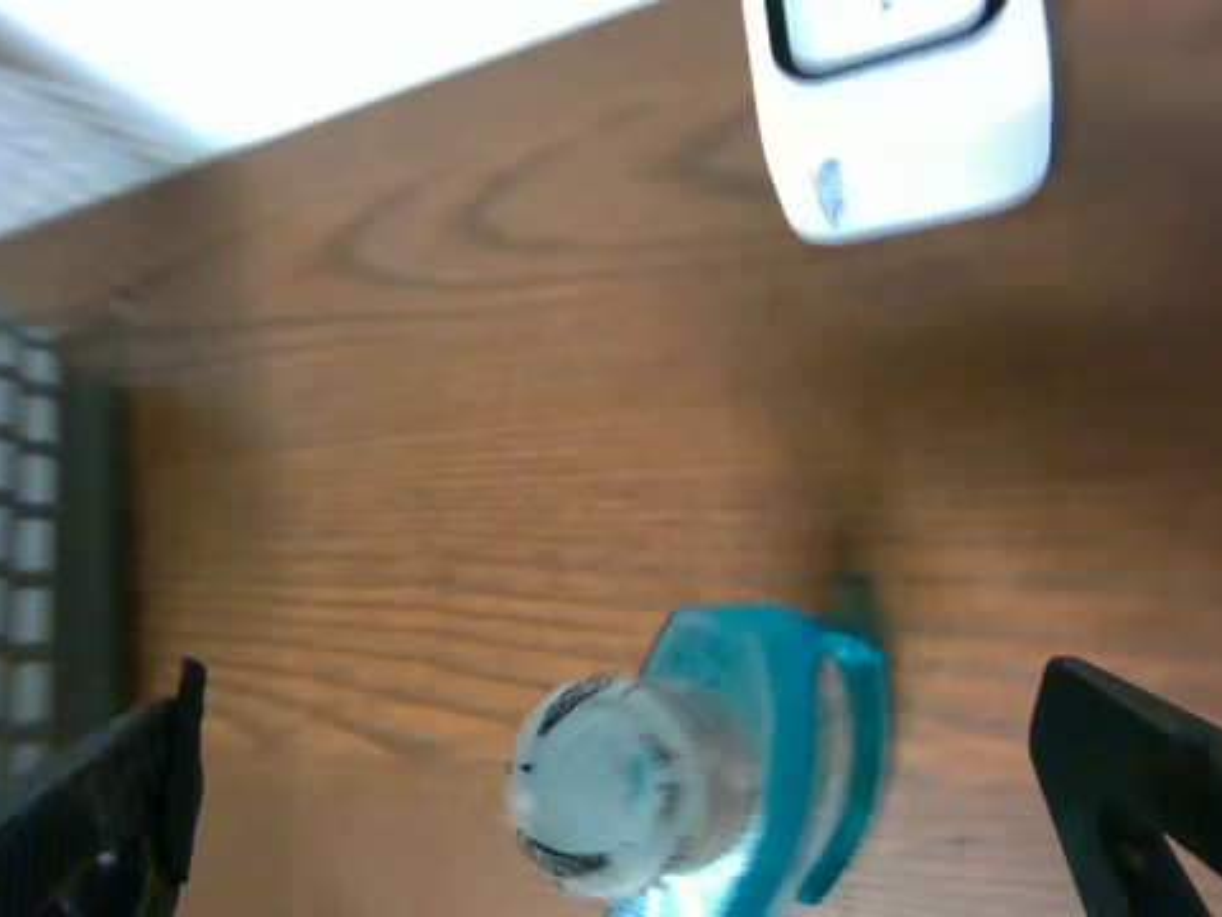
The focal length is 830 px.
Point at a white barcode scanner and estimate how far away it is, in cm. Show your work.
Pixel: (899, 80)
Edges: (759, 122), (1050, 122)
Apparent size = 1050 − 759 = 291 px
Real size ≈ 8.7 cm
Distance from the camera = focal length × real size ÷ apparent size = 830 × 8.7 ÷ 291 = 24.8 cm
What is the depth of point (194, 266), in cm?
49.3
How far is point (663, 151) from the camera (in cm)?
36.9
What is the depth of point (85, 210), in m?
0.568
